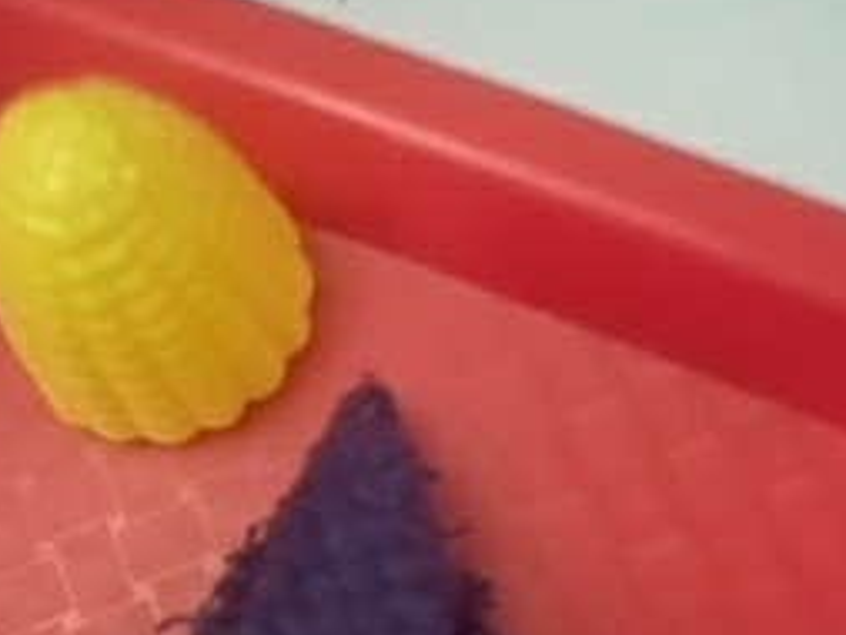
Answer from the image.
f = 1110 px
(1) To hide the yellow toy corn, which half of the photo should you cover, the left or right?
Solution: Left.
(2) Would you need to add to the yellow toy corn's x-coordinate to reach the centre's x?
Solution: Yes.
